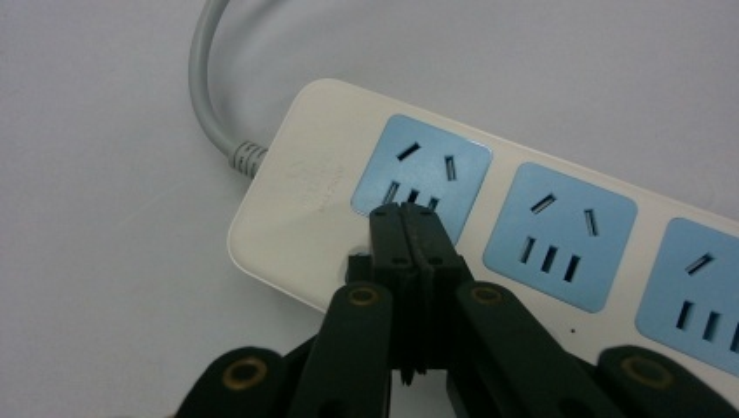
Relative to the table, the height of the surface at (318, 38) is 0 mm.
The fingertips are 29 mm off the table.
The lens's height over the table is 142 mm.
